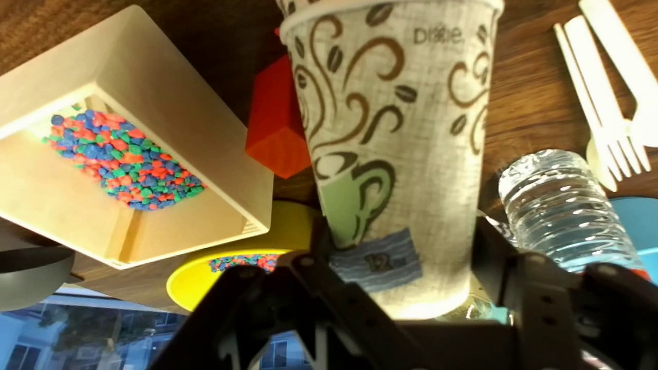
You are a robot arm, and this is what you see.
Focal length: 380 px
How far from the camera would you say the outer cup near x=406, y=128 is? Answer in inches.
I'd say 5 inches.
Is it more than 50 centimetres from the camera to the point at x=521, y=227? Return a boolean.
false
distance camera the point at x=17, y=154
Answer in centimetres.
Somewhere near 23 centimetres.
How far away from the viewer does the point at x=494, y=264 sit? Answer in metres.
Roughly 0.14 metres from the viewpoint.
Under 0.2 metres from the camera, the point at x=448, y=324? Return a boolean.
true
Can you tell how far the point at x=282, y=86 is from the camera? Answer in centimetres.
Looks like 19 centimetres.
